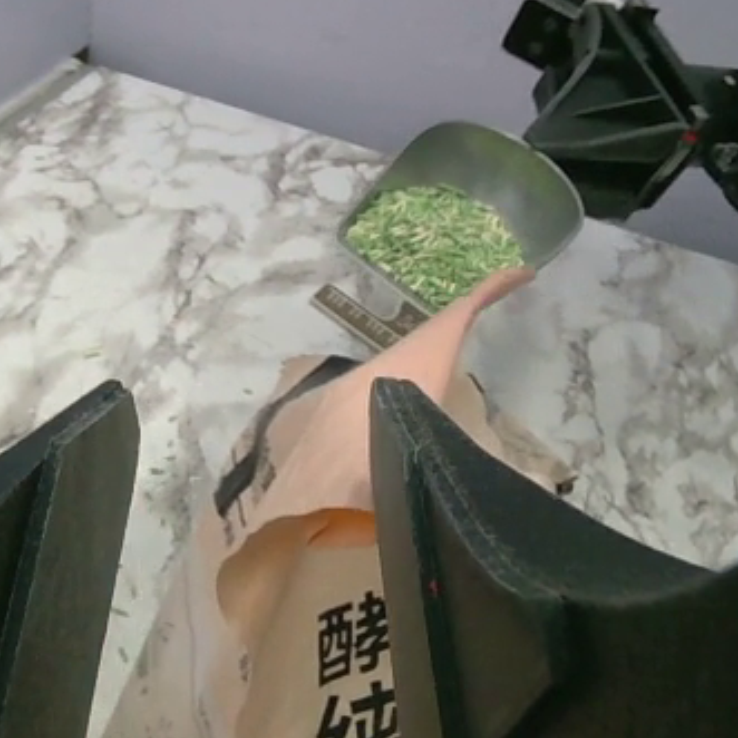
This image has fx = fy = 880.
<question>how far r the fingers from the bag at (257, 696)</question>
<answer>10.0 cm.</answer>
